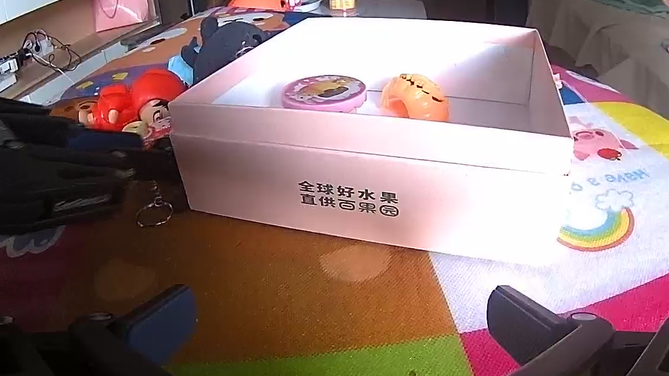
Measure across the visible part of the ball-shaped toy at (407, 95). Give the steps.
True size ≈ 5.1 cm
Edge pixels: (382, 92), (448, 100)
Size in the image = √((448 - 382)² + (100 - 92)²) = 66 px
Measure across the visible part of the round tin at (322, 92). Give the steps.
True size ≈ 5.4 cm
Edge pixels: (283, 90), (365, 95)
Size in the image = √((365 - 283)² + (95 - 90)²) = 82 px
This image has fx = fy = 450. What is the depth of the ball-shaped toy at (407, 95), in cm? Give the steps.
Depth = focal length · true size / size in the image = 450 · 5.1 / 66 = 34.8 cm
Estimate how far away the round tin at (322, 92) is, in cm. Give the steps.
Depth = focal length · true size / size in the image = 450 · 5.4 / 82 = 29.6 cm
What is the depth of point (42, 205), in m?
0.14
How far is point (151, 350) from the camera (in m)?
0.10
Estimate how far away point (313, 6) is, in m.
1.26
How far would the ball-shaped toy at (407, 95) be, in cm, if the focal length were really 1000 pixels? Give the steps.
Depth = focal length · true size / size in the image = 1000 · 5.1 / 66 = 77.3 cm
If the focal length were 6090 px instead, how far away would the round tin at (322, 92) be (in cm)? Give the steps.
Depth = focal length · true size / size in the image = 6090 · 5.4 / 82 = 401.0 cm
